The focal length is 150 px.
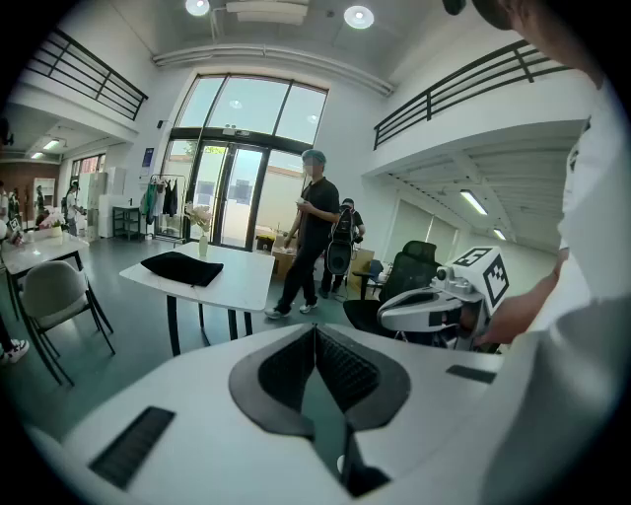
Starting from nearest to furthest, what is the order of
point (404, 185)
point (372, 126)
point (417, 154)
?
point (417, 154)
point (372, 126)
point (404, 185)

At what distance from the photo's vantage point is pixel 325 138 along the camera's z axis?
281.9 centimetres

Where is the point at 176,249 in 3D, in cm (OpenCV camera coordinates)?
(-91.7, -1.1, 78.3)

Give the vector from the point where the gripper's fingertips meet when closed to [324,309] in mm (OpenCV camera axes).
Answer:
(132, 774, 1910)

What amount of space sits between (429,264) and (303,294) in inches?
69.80

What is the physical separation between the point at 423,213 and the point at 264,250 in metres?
4.444

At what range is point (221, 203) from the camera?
294.0cm

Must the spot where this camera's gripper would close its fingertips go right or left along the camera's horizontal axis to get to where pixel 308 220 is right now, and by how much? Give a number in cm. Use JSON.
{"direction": "left", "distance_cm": 7.4}

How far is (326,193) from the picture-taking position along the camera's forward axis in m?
1.307

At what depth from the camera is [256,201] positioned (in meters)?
3.091

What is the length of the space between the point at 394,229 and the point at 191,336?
171.37 inches

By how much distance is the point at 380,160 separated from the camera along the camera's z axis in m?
2.504

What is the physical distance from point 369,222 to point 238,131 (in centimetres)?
368.8

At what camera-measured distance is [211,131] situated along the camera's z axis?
241.2 cm

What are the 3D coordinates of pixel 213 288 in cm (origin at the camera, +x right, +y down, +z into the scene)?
(-41.8, 15.6, 53.5)

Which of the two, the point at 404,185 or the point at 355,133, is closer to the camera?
the point at 355,133

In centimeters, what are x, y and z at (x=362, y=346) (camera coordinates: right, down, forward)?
(2.5, 5.1, 6.9)

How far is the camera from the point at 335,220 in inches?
53.45

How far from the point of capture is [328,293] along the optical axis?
2499 millimetres

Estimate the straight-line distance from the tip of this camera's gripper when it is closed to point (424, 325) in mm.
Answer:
130

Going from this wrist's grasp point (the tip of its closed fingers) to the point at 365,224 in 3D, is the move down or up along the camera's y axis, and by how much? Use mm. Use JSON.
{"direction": "up", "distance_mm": 679}

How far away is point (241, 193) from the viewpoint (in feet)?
9.902

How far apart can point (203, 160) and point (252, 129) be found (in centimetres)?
132.8

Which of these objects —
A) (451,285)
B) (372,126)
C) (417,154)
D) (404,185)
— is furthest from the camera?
(404,185)

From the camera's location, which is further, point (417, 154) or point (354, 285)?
point (354, 285)

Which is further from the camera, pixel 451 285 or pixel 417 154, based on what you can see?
pixel 417 154

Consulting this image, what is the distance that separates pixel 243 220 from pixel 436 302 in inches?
141.42
